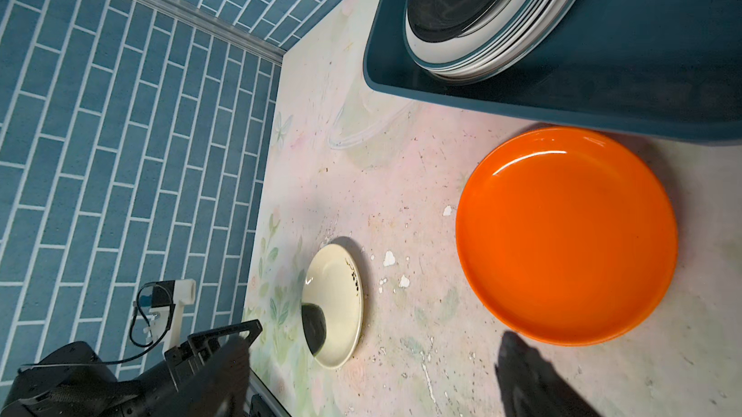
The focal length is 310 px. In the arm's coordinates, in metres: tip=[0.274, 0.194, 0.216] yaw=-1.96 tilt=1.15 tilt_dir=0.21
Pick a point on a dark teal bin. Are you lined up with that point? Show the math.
Dark teal bin: pixel (666, 56)
Spot straight below the gripper: (588, 325)
Offset right in the image ~ 0.084 m
Offset up in the image ~ 0.158 m
Image right, in the arm's axes = (cos(yaw), sin(yaw)) = (cos(-1.96), sin(-1.96)) = (-0.379, -0.925)
Image up, in the arm's axes = (-sin(yaw), cos(yaw)) = (0.925, -0.379)
Move = offset right * image right + offset up * image up = 0.084 * (-0.379, -0.925) + 0.158 * (0.925, -0.379) = (0.114, -0.138) m
Target = tip + move = (0.274, 0.194) + (0.114, -0.138) = (0.388, 0.056) m
Distance to move = sqrt(0.114**2 + (-0.138)**2) = 0.179 m
Lined up (within 0.02 m)? 0.179 >= 0.02, so no
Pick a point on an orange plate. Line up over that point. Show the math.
Orange plate: pixel (567, 228)
Spot straight below the gripper: (588, 325)
Offset right in the image ~ -0.001 m
Offset up in the image ~ 0.062 m
Image right, in the arm's axes = (cos(yaw), sin(yaw)) = (cos(-1.96), sin(-1.96)) = (-0.379, -0.925)
Image up, in the arm's axes = (-sin(yaw), cos(yaw)) = (0.925, -0.379)
Move = offset right * image right + offset up * image up = -0.001 * (-0.379, -0.925) + 0.062 * (0.925, -0.379) = (0.058, -0.023) m
Target = tip + move = (0.274, 0.194) + (0.058, -0.023) = (0.332, 0.171) m
Distance to move = sqrt(0.058**2 + (-0.023)**2) = 0.062 m
Already lined up (within 0.02 m)? 0.062 >= 0.02, so no
